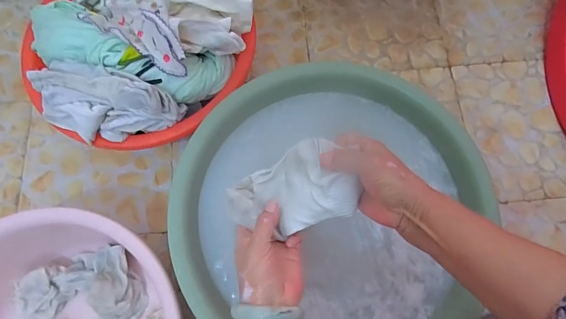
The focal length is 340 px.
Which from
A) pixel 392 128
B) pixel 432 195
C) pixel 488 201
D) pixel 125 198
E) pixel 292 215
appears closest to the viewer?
pixel 432 195

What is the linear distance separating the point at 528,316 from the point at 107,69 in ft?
1.901

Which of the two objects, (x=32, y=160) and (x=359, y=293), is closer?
(x=359, y=293)

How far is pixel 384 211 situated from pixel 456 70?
1.632 feet

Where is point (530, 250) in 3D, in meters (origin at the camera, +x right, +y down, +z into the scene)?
(0.212, 0.078, 0.291)

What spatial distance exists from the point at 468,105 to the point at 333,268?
1.481 feet

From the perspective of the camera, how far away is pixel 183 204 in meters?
0.492

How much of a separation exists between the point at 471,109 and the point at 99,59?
688 millimetres

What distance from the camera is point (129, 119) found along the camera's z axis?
1.685 feet

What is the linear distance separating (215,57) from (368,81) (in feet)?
0.830

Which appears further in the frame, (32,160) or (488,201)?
(32,160)

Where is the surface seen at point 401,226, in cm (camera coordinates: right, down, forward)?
(12.7, 7.1, 36.3)

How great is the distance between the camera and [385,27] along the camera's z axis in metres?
0.744

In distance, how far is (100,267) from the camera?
59.3cm

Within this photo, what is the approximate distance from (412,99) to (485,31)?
38.5 centimetres

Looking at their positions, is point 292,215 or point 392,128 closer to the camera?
point 292,215

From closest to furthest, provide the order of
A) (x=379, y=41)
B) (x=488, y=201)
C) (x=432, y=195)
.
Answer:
(x=432, y=195)
(x=488, y=201)
(x=379, y=41)

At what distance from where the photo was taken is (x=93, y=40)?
51.8 centimetres

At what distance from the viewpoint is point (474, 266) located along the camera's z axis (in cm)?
30.9

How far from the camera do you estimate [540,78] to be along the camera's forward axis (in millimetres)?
695

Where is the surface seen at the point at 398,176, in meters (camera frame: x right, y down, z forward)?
(0.116, 0.017, 0.342)

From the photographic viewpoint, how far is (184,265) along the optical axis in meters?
0.467

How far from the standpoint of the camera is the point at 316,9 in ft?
2.479
